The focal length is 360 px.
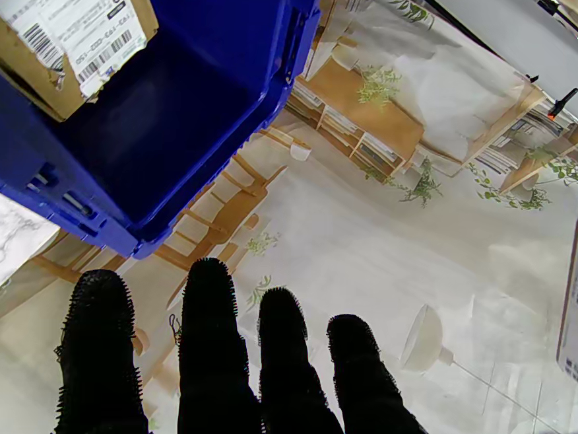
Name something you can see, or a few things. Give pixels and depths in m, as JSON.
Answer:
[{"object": "box", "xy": [206, 100], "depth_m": 0.321}]

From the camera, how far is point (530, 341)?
70.2cm

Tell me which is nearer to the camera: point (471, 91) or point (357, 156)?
point (357, 156)

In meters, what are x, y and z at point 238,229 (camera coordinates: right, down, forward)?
(-0.105, 0.027, 0.766)

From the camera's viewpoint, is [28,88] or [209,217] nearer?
[28,88]

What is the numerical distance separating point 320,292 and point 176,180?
0.47 meters

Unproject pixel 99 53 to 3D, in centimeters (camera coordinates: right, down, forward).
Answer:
(-13.6, -11.8, 26.7)

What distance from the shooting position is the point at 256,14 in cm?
25.8

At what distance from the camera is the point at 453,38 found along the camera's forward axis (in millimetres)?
1106

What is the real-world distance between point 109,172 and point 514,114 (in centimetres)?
117.7

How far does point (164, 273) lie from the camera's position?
71.1cm

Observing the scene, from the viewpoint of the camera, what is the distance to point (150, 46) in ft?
1.06

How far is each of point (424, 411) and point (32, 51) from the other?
2.286ft

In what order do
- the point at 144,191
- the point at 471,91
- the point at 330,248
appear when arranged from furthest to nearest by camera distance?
the point at 471,91
the point at 330,248
the point at 144,191

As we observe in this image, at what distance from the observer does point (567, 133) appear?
3.614ft

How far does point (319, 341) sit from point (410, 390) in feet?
0.58

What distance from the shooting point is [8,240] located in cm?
38.8

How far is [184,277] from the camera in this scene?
0.71 m
